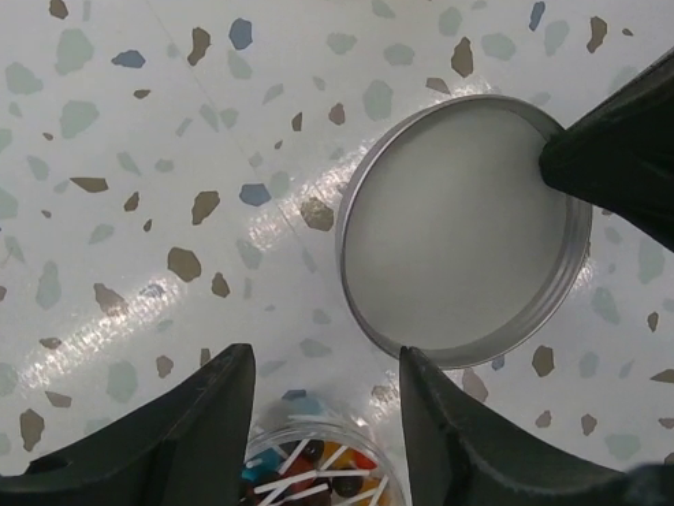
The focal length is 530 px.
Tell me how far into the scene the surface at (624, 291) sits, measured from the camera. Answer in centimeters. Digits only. 27.6
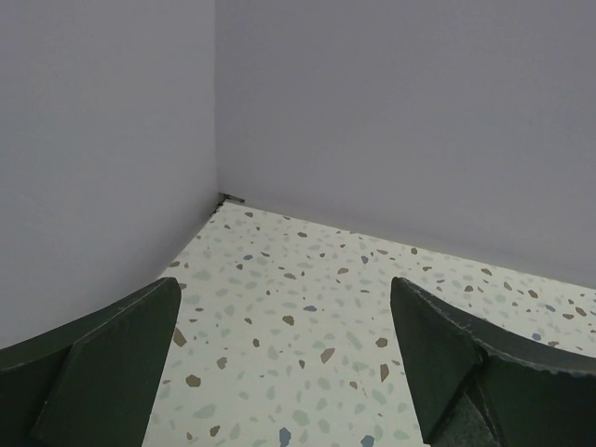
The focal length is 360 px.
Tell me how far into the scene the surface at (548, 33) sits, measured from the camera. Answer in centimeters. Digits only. 47.8
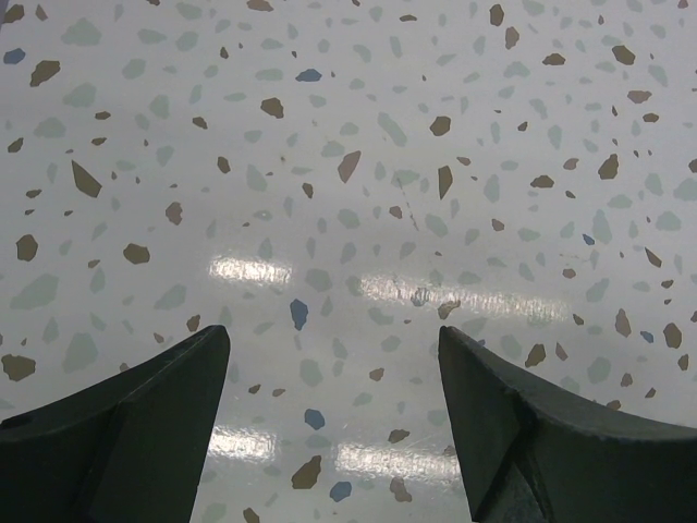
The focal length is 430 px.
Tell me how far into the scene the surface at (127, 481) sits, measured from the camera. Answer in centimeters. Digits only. 8.1
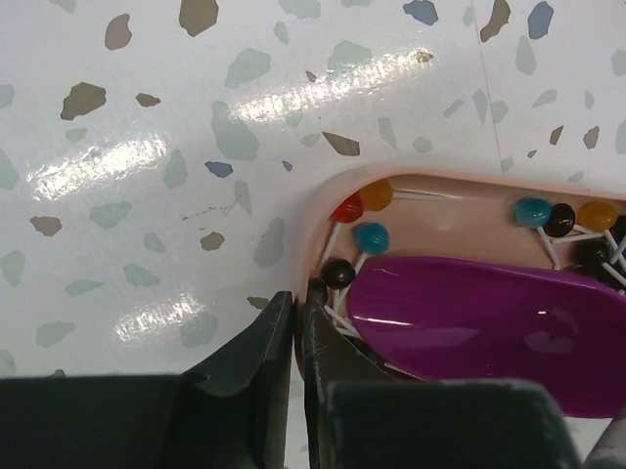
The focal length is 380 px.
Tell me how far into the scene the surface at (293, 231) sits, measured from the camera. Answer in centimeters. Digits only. 17.2
